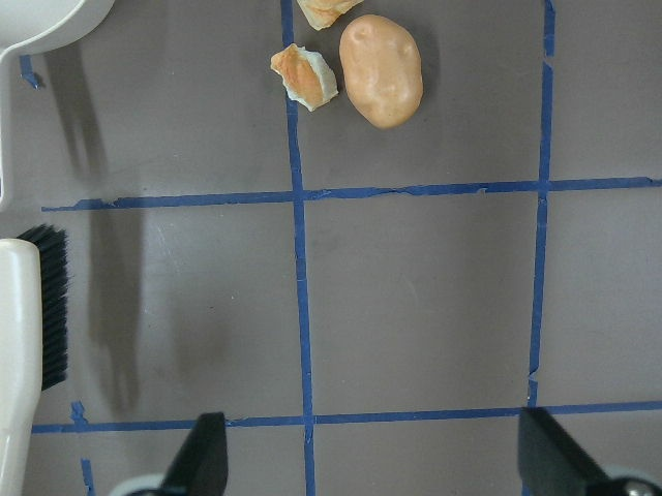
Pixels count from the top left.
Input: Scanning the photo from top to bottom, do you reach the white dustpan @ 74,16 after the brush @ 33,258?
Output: No
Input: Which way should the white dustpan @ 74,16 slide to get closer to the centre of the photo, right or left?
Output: Right
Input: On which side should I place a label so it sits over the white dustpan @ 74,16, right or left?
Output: Left
